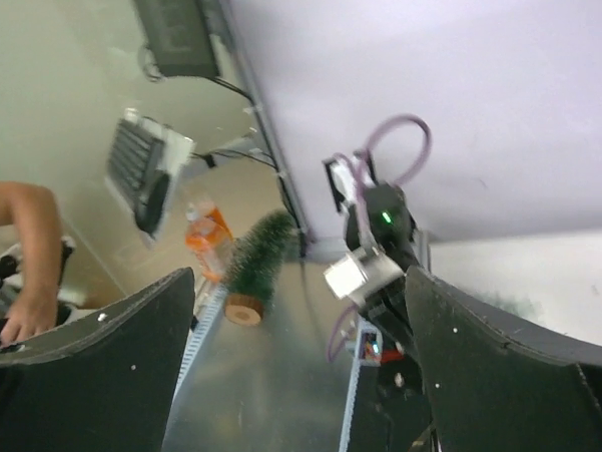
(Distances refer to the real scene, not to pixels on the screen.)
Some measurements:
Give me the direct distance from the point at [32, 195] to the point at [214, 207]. 449 millimetres.
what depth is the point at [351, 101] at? 785 millimetres.
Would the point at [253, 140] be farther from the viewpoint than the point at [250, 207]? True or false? False.
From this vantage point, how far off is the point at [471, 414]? 91 millimetres.
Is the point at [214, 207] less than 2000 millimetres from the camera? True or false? True.
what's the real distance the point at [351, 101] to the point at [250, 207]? 380 millimetres.
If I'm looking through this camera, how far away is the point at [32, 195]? 968 millimetres.
